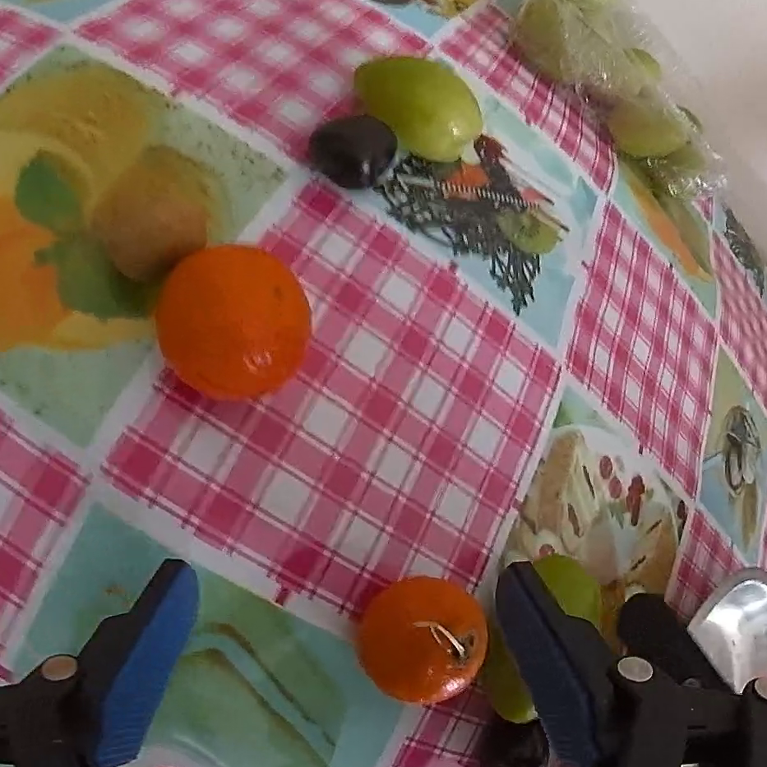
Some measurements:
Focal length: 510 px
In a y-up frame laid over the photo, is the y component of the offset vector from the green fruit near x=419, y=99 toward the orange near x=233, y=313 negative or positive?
negative
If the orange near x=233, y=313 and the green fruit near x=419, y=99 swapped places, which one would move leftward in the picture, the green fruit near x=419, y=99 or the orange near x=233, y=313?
the green fruit
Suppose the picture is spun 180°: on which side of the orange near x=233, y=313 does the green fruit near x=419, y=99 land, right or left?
left
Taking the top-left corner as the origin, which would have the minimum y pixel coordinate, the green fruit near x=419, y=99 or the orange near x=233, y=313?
the green fruit
